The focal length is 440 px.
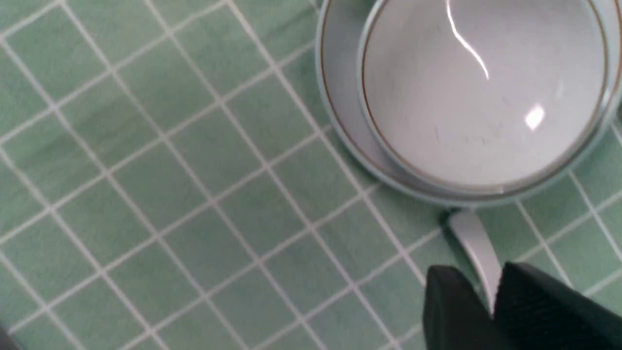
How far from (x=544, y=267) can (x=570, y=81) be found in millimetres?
119

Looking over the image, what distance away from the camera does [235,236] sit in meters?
0.268

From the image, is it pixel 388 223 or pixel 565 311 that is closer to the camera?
pixel 565 311

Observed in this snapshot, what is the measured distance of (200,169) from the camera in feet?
0.857

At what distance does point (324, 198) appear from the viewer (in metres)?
0.270

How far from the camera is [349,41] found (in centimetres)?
24.9

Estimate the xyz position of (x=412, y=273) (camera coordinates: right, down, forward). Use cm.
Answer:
(5.9, 5.8, 28.1)

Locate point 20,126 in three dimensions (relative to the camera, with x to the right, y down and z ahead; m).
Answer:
(-0.169, -0.032, 0.249)

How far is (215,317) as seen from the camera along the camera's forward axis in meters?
0.273

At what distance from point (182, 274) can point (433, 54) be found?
19.9cm

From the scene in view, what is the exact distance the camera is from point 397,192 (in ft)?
0.899

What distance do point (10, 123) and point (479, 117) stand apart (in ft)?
0.889

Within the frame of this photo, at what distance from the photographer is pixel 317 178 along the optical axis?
10.54 inches

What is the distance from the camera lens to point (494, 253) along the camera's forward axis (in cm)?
27.1

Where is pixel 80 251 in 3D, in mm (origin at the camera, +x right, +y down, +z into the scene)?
(-140, 40, 260)

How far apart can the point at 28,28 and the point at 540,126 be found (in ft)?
0.982

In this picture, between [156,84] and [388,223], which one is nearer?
[156,84]

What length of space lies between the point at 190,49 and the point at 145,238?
11.4cm

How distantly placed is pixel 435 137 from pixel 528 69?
0.231 feet

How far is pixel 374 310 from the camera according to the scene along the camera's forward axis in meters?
0.281
